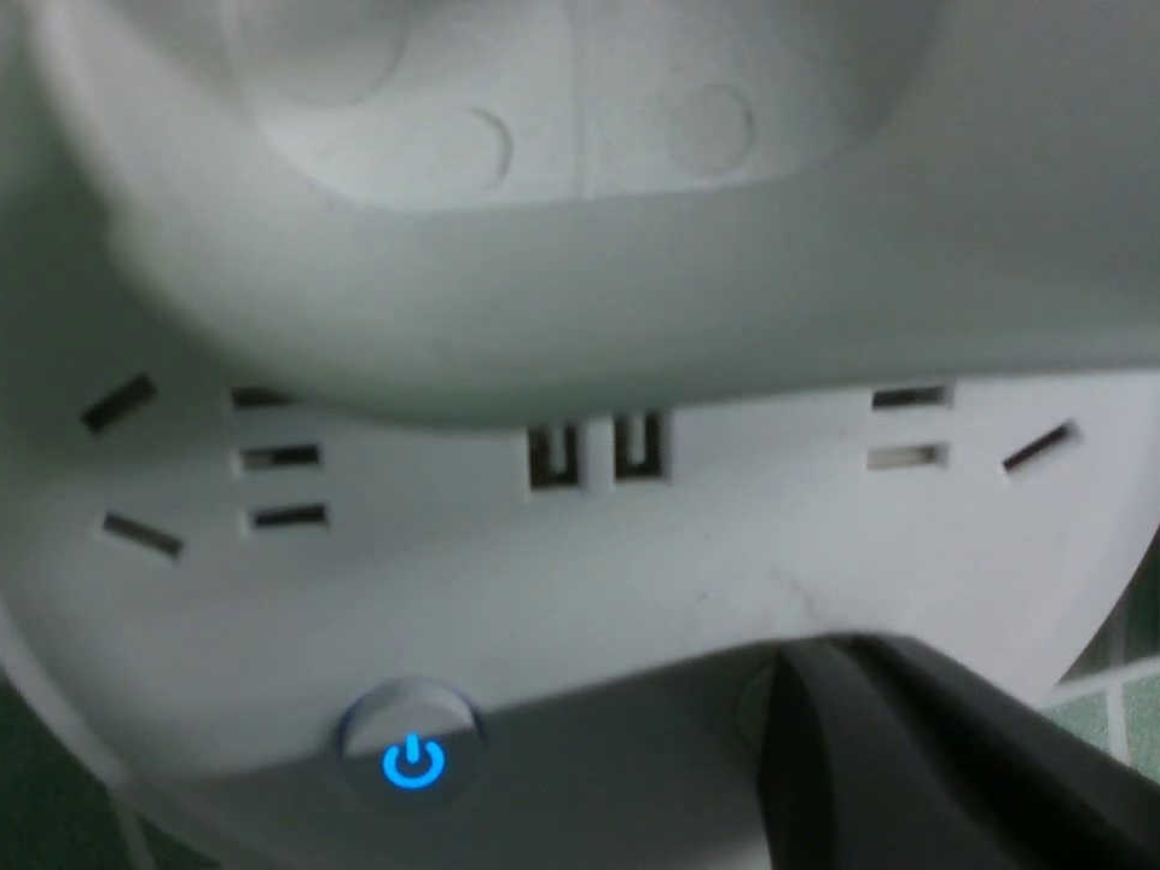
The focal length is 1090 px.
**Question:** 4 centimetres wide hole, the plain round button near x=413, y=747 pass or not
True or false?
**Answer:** True.

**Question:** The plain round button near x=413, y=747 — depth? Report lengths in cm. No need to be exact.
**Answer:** 11 centimetres or so.

